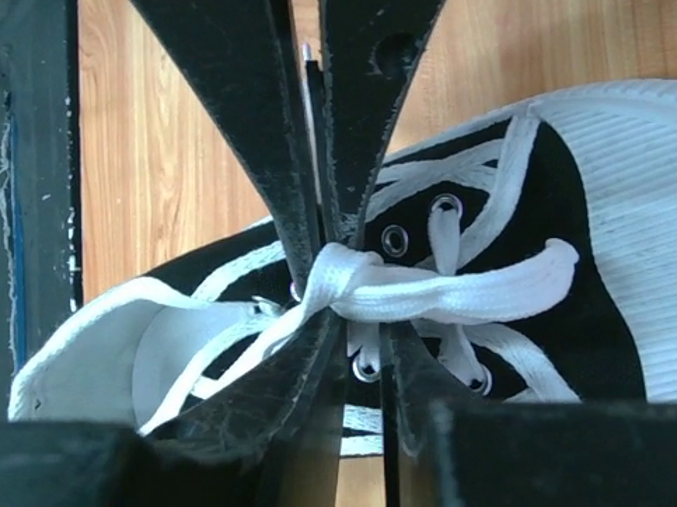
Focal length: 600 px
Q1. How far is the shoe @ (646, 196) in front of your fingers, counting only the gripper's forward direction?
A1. Approximately 0.9 centimeters.

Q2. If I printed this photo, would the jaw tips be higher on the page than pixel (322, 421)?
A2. Yes.

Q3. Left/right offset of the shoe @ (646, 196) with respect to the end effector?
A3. Right 6.2 centimeters.

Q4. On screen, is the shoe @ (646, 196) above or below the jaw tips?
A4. Above.

